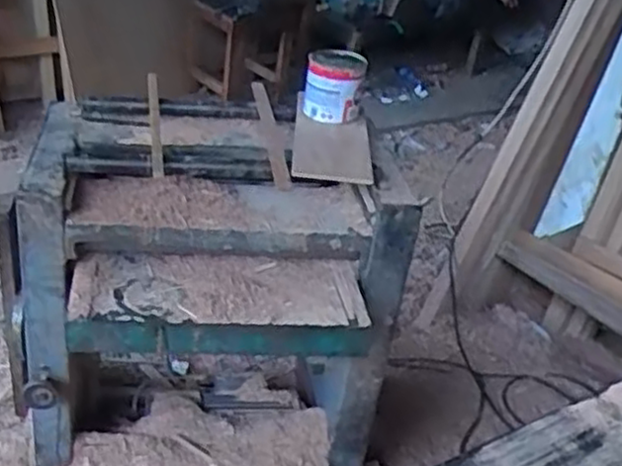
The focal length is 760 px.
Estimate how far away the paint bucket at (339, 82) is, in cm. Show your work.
Opposite edges: (334, 49), (334, 124)
True span: about 14.0 cm
Span in the image = 124 - 49 = 75 px
Depth = focal length * true span / span in the image = 760 * 14.0 / 75 = 141.9 cm
